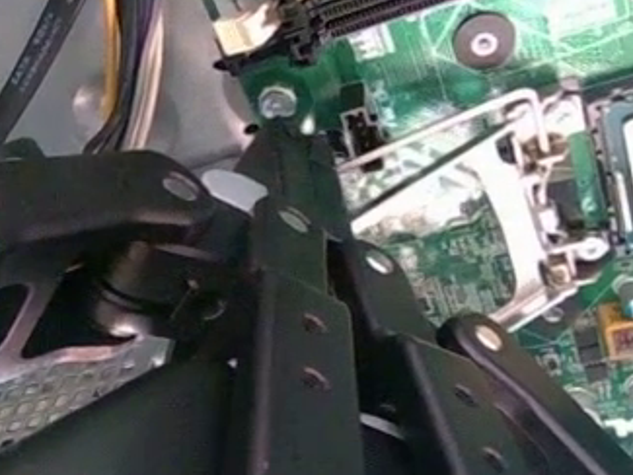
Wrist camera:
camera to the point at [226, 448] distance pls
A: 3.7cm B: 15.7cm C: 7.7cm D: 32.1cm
C

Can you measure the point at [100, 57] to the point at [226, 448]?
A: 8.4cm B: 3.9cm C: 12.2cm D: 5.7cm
C

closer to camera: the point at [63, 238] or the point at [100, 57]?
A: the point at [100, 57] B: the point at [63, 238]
B

